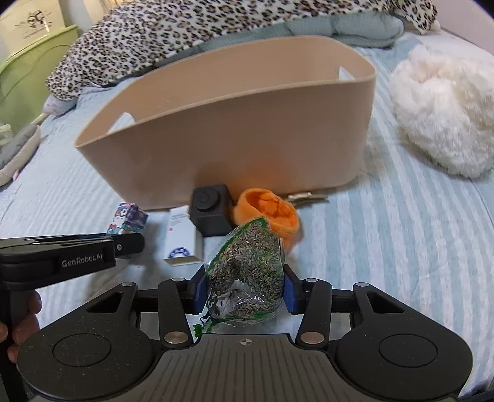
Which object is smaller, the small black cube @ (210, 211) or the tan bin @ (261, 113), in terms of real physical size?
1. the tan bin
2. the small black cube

2

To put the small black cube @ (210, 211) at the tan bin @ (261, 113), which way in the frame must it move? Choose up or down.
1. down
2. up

2

